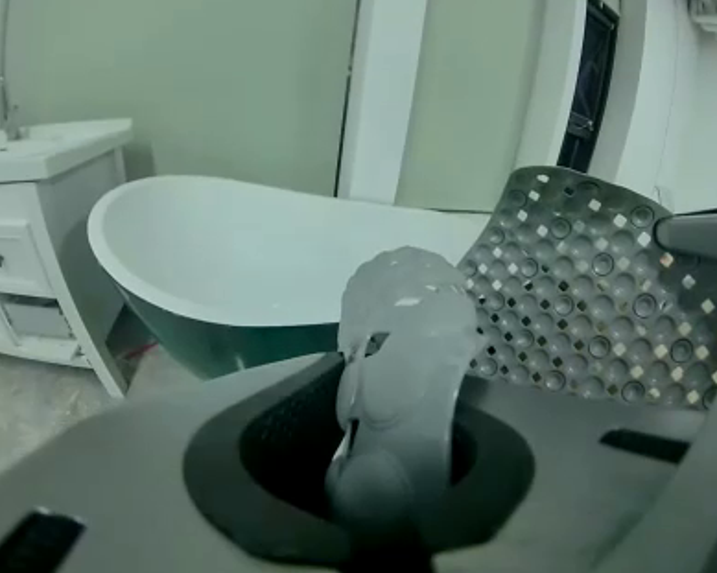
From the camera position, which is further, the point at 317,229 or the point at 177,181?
the point at 317,229

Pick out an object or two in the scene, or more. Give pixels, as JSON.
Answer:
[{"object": "faucet", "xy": [11, 128]}]

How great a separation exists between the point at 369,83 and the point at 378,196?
44.7 cm

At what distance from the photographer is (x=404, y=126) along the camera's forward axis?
940mm

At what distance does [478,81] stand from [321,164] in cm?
84.6

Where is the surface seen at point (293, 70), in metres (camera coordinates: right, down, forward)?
(-0.245, -0.800, 0.826)

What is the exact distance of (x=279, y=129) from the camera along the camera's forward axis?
0.95 meters

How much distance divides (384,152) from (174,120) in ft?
2.74

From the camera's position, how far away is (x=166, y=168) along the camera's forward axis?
2.970ft

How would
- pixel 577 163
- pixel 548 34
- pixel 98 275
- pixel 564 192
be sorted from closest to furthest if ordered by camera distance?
pixel 564 192 < pixel 98 275 < pixel 548 34 < pixel 577 163

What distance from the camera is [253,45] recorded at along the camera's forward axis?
2.374ft

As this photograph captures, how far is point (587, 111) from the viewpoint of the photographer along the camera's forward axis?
53.90 inches

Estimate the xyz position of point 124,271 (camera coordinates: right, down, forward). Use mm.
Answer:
(-361, -5, 358)

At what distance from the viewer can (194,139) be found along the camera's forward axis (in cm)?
87.4

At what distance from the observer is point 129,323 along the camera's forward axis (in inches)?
39.19

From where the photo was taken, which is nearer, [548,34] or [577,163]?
[548,34]

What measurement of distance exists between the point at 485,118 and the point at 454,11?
0.53 m

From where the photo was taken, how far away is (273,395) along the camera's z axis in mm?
81
